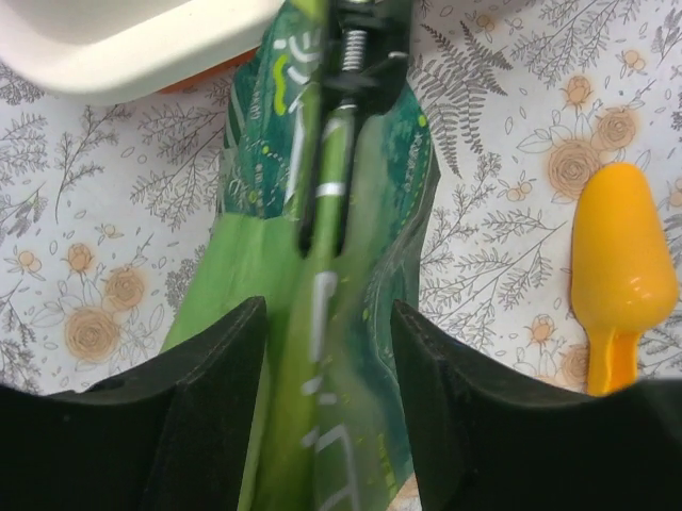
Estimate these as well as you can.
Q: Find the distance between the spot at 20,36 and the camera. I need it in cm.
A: 18.1
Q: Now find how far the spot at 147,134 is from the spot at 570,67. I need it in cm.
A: 30.4
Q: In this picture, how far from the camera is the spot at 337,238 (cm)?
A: 14.0
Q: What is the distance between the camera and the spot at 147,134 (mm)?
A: 294
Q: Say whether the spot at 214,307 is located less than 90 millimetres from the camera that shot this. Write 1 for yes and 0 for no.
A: 0
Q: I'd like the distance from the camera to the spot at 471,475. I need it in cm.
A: 6.6
